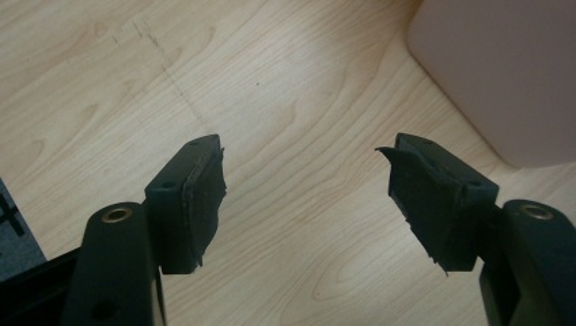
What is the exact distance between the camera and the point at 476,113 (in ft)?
0.715

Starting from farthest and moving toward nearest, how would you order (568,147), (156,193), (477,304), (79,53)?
(79,53)
(477,304)
(568,147)
(156,193)

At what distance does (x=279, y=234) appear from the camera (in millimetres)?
221

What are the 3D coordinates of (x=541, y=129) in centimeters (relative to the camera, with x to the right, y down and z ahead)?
(15.5, -2.1, 17.9)

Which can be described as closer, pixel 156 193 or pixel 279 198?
pixel 156 193

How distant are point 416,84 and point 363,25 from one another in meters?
0.068

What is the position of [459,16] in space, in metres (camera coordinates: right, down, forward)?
(0.107, -0.092, 0.183)

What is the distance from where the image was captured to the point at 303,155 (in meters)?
0.231

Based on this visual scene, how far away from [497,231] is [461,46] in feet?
0.558

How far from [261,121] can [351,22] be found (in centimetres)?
11.5

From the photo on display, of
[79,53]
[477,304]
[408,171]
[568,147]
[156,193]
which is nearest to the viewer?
[156,193]

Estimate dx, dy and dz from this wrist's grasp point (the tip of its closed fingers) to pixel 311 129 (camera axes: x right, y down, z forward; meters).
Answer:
(0.014, -0.022, 0.126)

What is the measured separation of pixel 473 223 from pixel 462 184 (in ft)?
0.036

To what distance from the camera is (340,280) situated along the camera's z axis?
0.215 metres

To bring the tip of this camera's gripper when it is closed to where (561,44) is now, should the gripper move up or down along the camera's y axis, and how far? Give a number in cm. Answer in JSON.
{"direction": "up", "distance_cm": 5.3}

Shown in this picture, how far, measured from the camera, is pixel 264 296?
8.43 inches

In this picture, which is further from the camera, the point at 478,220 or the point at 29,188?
the point at 29,188

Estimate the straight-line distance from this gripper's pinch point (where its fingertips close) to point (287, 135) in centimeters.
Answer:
12.7

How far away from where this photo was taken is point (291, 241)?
0.723ft

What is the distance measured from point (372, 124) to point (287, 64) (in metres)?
0.085

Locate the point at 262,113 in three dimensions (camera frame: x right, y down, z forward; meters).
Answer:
(-0.020, -0.040, 0.237)

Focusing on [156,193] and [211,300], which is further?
[211,300]

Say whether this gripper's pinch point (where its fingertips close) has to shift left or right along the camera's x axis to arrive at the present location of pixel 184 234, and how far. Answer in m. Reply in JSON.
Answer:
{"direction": "left", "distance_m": 0.032}

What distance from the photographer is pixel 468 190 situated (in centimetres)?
7.2

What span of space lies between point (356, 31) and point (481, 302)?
0.229 metres

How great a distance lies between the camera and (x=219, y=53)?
9.68 inches

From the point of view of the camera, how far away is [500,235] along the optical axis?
68mm
